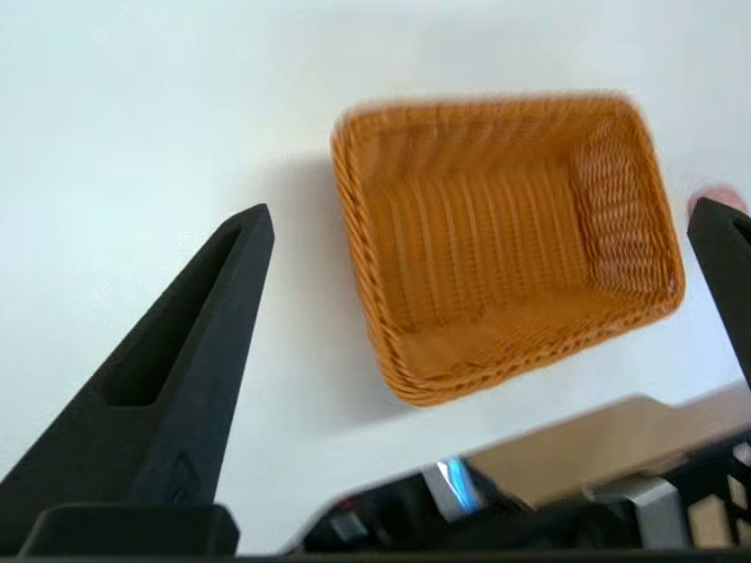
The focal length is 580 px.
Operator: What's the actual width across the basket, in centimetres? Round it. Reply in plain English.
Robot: It measures about 20 cm.
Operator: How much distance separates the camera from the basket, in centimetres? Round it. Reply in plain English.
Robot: Estimated at 52 cm.
